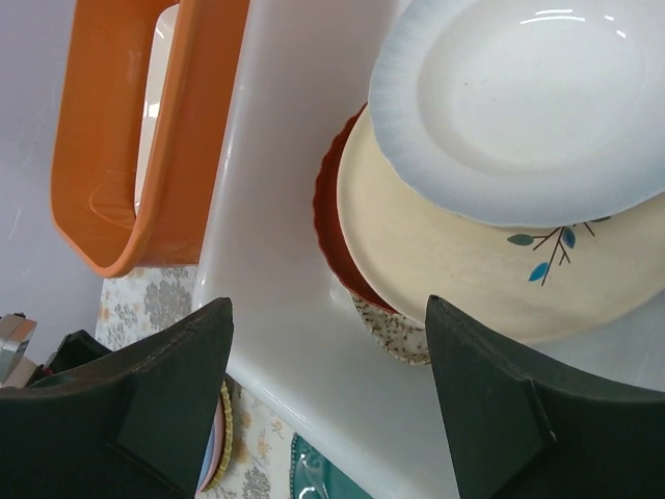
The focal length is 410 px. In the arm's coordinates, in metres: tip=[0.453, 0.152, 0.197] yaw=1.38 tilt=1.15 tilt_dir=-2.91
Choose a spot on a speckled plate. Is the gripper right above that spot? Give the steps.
Speckled plate: pixel (400, 337)
Spot straight below the gripper: (472, 304)
Offset right in the image ≈ -0.074 m
Offset up in the image ≈ -0.026 m
Image right, in the arm's axes = (cos(yaw), sin(yaw)) = (cos(1.38), sin(1.38)) = (0.190, 0.982)
Image up, in the arm's axes = (-sin(yaw), cos(yaw)) = (-0.982, 0.190)
Move = offset right × image right + offset up × image up = -0.074 × (0.190, 0.982) + (-0.026) × (-0.982, 0.190) = (0.011, -0.078) m
New position = tip + move = (0.453, 0.152) + (0.011, -0.078) = (0.464, 0.074) m
Length of the move = √(0.011² + (-0.078)²) = 0.079 m
Lined up (within 0.02 m)? 0.079 ≥ 0.02, so no
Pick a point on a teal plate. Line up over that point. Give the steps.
Teal plate: pixel (317, 478)
Spot straight below the gripper: (472, 304)
Offset right in the image ≈ -0.174 m
Offset up in the image ≈ -0.161 m
Image right, in the arm's axes = (cos(yaw), sin(yaw)) = (cos(1.38), sin(1.38)) = (0.190, 0.982)
Image up, in the arm's axes = (-sin(yaw), cos(yaw)) = (-0.982, 0.190)
Move = offset right × image right + offset up × image up = -0.174 × (0.190, 0.982) + (-0.161) × (-0.982, 0.190) = (0.125, -0.201) m
New position = tip + move = (0.453, 0.152) + (0.125, -0.201) = (0.578, -0.049) m
Length of the move = √(0.125² + (-0.201)²) = 0.237 m
Lined up to begin with (within 0.02 m)? 0.237 ≥ 0.02, so no
